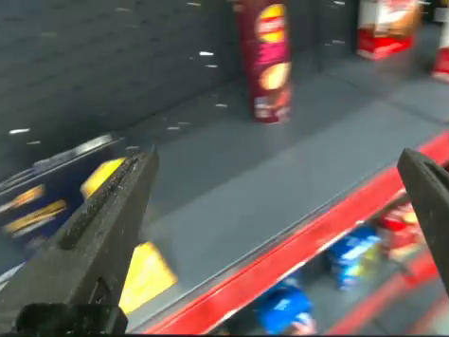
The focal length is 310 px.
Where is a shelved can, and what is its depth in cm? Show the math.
Location: (268, 62)
Opposite edges: (243, 62), (289, 58)
Apparent size = sqrt((289 - 243)^2 + (62 - 58)^2) = 46 px
Physical size ≈ 6.8 cm
Depth = focal length * physical size / apparent size = 310 * 6.8 / 46 = 45.8 cm
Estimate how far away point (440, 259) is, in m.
0.096
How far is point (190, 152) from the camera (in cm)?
49.7
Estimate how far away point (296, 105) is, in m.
0.549
